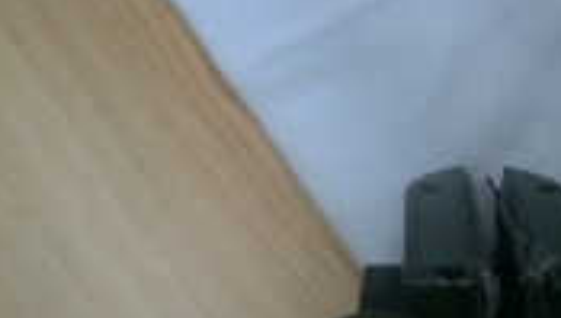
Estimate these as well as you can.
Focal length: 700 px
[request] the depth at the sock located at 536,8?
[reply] It's 102 millimetres away.
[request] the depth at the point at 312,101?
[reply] It's 122 millimetres away.
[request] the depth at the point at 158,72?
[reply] It's 136 millimetres away.
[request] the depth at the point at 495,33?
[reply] It's 104 millimetres away.
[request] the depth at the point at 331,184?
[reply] It's 111 millimetres away.
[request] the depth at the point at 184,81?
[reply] It's 134 millimetres away.
